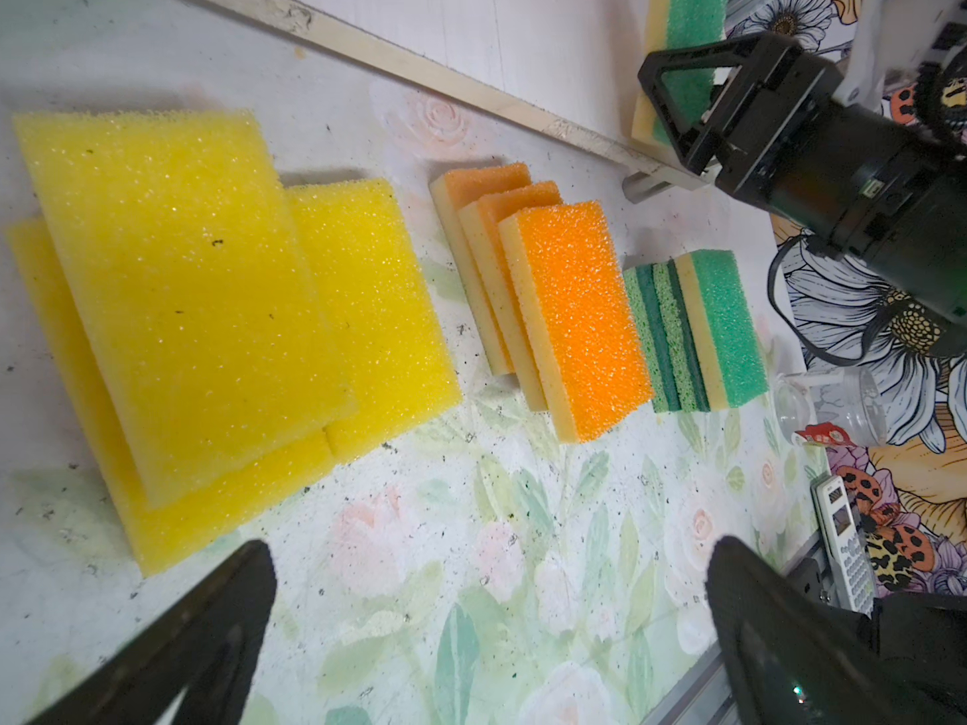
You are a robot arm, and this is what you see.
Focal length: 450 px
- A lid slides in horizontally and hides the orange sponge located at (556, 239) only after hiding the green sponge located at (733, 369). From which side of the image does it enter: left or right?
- Right
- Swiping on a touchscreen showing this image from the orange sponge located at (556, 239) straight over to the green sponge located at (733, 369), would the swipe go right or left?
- Right
